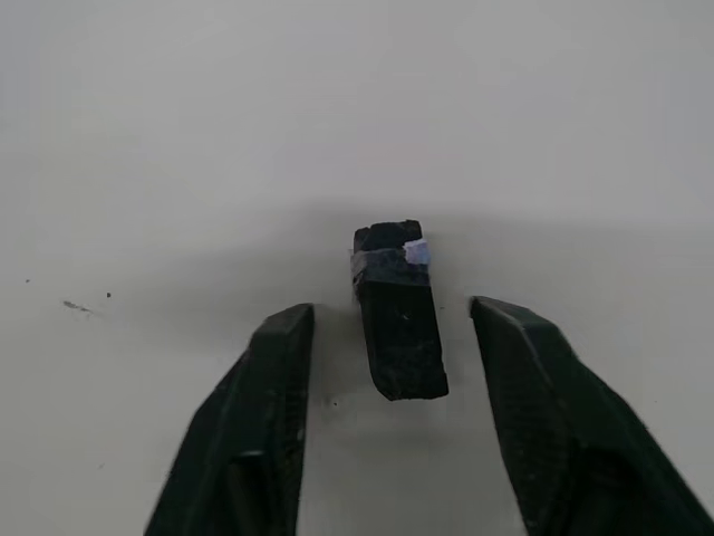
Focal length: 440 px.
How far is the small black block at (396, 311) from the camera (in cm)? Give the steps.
Physical size ≈ 3.9 cm
Edges: (382, 222), (410, 398)
Apparent size = √((410 - 382)² + (398 - 222)²) = 178 px
Distance = focal length × physical size / apparent size = 440 × 3.9 / 178 = 9.6 cm
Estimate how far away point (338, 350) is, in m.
0.104
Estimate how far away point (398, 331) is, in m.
0.093
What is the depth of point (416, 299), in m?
0.095
